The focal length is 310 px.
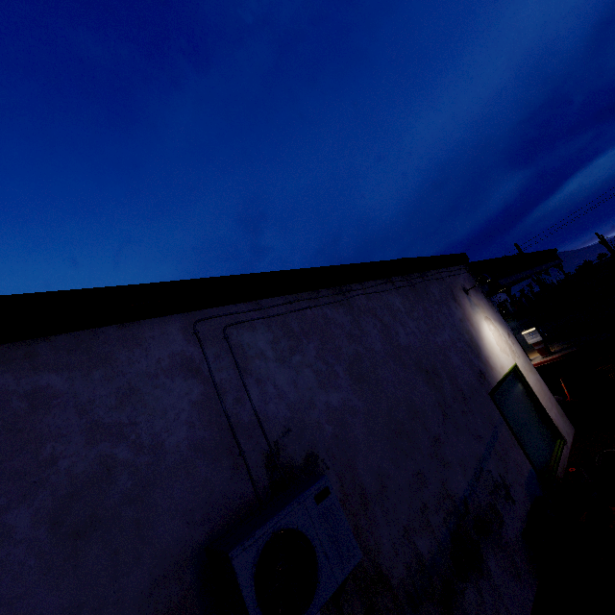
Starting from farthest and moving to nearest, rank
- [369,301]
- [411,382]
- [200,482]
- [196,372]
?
[369,301] > [411,382] > [196,372] > [200,482]

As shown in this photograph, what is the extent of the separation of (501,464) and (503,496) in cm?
42

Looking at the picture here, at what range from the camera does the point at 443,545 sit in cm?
296

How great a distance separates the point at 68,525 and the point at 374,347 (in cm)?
306

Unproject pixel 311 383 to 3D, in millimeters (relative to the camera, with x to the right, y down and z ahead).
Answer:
(42, 735, 2959)

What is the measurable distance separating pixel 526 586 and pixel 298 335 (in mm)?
3706

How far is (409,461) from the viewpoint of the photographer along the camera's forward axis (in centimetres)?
322

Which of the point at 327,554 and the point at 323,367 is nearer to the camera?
the point at 327,554

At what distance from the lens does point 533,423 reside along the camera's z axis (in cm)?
544

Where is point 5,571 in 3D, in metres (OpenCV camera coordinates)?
(-1.40, 1.23, 1.43)

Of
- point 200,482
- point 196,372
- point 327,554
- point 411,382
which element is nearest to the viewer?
point 327,554

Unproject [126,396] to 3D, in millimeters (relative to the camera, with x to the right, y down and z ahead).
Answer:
(-1197, 587, 2031)

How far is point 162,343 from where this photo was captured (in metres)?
2.33

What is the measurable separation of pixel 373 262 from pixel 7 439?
13.5 ft

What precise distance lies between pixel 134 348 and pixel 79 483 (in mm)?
844

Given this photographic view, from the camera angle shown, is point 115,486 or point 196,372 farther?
point 196,372

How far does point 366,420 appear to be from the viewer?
314 centimetres

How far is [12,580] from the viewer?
143 centimetres

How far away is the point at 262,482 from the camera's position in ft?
7.46

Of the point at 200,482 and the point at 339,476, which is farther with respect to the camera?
the point at 339,476

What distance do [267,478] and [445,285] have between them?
493 cm

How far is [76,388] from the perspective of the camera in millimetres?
1897

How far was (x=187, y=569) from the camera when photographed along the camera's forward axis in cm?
180
